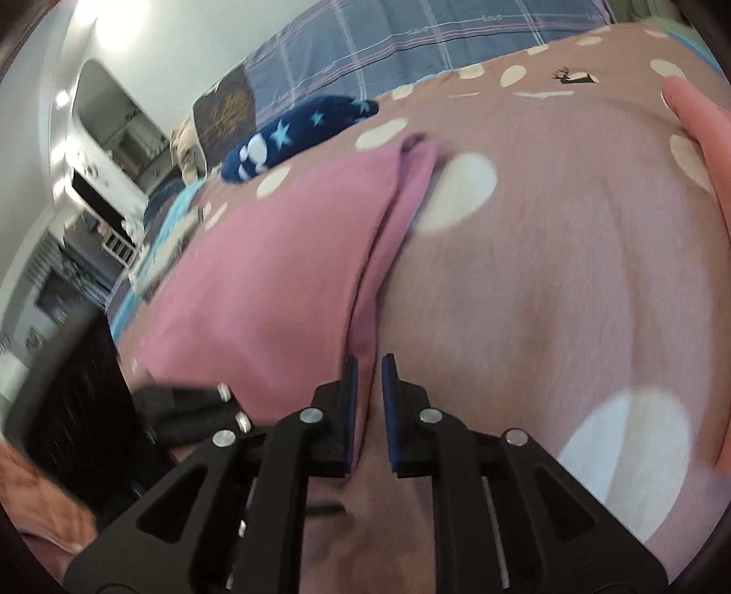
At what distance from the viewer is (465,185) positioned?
160 millimetres

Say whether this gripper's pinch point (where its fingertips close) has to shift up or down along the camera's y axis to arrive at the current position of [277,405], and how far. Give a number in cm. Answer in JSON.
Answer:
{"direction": "down", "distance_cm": 3.6}

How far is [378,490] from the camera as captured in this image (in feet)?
0.344

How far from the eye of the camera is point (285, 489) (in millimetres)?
50

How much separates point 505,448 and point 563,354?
4.5cm

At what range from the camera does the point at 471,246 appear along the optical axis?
0.447 feet

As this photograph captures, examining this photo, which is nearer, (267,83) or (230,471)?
(230,471)

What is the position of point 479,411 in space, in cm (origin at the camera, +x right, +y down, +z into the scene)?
(4.5, 4.8, 9.7)

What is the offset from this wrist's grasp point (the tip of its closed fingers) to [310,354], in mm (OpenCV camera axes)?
(-35, 3, 37)

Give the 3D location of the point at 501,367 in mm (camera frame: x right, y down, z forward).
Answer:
(54, 31, 100)

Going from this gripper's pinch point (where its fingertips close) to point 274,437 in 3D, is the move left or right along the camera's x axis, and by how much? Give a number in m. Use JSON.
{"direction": "left", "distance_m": 0.027}

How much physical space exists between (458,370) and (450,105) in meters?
0.277

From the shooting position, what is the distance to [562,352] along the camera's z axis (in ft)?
0.276

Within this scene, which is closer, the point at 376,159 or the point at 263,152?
the point at 376,159

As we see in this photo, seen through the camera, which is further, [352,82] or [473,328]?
[352,82]

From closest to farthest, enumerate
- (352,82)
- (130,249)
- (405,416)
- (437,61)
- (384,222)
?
(405,416) < (384,222) < (437,61) < (352,82) < (130,249)

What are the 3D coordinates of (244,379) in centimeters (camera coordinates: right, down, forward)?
(-9.0, 6.7, 18.8)

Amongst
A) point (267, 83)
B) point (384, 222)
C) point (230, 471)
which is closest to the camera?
point (230, 471)

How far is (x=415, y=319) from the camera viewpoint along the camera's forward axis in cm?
14.0

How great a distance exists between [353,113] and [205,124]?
1.206m

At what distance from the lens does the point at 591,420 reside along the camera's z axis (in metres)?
0.066

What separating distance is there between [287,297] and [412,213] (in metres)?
0.111

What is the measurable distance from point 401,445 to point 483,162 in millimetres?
168

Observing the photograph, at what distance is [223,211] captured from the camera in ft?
1.659

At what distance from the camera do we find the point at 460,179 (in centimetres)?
16.5

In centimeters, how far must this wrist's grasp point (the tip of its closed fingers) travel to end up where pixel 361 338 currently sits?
2.3

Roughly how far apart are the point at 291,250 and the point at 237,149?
1.578 feet
